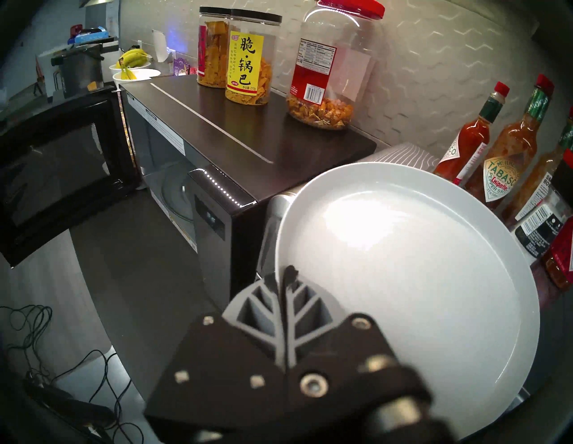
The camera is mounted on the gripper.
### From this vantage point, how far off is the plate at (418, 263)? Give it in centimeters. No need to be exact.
Close to 19 centimeters.

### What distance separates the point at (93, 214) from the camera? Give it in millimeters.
523 millimeters or so.

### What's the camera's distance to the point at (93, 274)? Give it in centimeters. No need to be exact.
Maybe 42 centimeters.

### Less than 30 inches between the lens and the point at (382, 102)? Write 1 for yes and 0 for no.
1

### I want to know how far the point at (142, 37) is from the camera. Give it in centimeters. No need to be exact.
About 102 centimeters.

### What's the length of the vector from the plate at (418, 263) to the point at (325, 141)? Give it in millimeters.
Around 265 millimeters.

